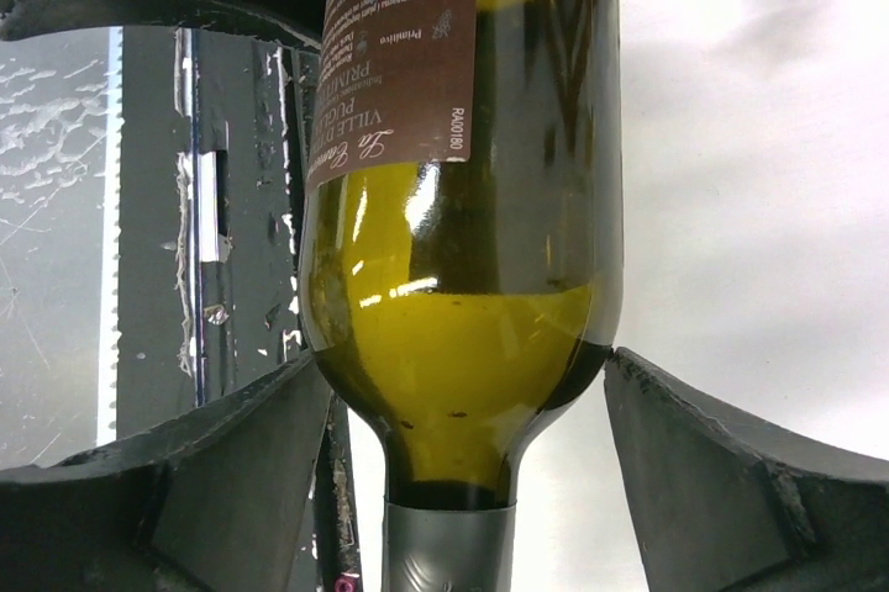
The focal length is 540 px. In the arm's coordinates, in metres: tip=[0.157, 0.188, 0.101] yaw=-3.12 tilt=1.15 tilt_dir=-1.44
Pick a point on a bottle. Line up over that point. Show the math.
Bottle: at (461, 258)
Where the gripper would land: (465, 357)
Gap right in the image ≈ 0.013 m
Gap up in the image ≈ 0.010 m
Image right, in the arm's axes = (cos(yaw), sin(yaw)) = (cos(-3.12), sin(-3.12)) = (-1.000, -0.022)
Image up, in the arm's axes = (-sin(yaw), cos(yaw)) = (0.022, -1.000)
Move = gap right · image right + gap up · image up = 0.013 · (-1.000, -0.022) + 0.010 · (0.022, -1.000) = (-0.013, -0.010) m
Target = tip + move = (0.157, 0.188) + (-0.013, -0.010) = (0.144, 0.178) m
Length of the move = √((-0.013)² + (-0.010)²) = 0.016 m
Lined up already (within 0.02 m)? 0.016 < 0.02, so yes
